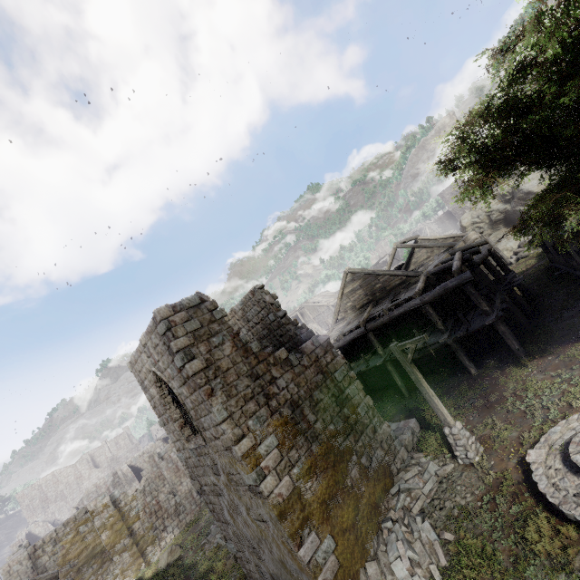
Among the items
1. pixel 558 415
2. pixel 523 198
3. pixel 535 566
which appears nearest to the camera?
pixel 535 566

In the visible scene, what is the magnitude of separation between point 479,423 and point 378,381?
411 inches

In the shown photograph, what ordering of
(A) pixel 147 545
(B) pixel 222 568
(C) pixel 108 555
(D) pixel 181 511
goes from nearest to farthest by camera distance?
(B) pixel 222 568 → (C) pixel 108 555 → (A) pixel 147 545 → (D) pixel 181 511

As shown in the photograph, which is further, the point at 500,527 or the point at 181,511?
the point at 181,511

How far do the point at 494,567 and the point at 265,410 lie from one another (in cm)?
693

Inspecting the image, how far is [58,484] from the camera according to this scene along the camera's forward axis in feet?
186

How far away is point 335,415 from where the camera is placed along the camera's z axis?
36.7ft

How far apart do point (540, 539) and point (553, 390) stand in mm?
6090

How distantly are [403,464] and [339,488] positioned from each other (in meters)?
3.55

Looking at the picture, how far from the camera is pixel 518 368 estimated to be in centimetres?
1298

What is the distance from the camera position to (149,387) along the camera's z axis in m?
12.4

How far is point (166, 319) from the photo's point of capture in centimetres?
930

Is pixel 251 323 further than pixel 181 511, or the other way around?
pixel 181 511

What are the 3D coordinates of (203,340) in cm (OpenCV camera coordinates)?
(-289, 168, 970)

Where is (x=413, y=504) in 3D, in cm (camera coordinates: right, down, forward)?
(436, 756, 1023)

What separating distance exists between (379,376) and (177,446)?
1495 cm

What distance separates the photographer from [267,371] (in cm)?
1048

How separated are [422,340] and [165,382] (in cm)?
992

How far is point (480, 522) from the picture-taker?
826 cm

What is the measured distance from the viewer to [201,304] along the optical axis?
1028cm

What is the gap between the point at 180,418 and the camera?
11594 mm

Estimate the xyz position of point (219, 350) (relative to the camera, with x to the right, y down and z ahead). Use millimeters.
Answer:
(-2384, 2046, 9844)
